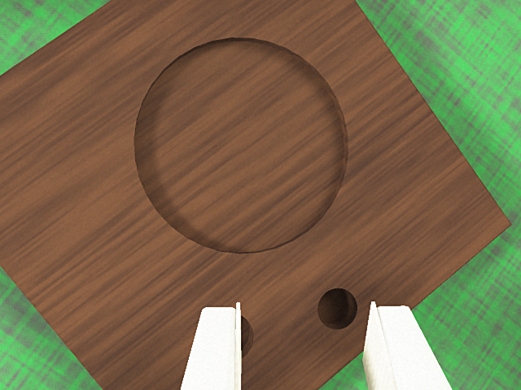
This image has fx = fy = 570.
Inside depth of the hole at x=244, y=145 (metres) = 0.003 m
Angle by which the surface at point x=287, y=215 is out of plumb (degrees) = 90 deg
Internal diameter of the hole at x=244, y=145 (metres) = 0.049 m
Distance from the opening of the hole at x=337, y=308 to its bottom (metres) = 0.008 m
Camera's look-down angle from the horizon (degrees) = 80 deg
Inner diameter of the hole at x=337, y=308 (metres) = 0.010 m
